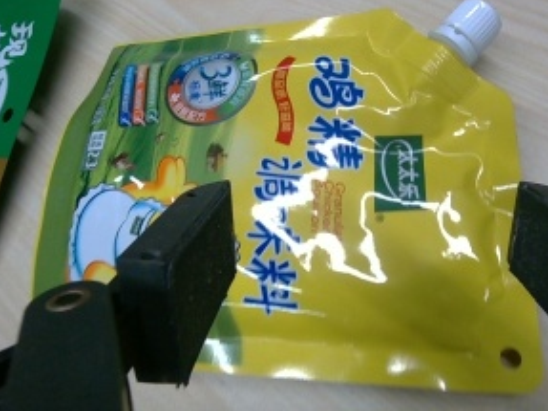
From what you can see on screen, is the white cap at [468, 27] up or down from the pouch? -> up
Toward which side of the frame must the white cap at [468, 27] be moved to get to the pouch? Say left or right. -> left
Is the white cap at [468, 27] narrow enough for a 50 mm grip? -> yes
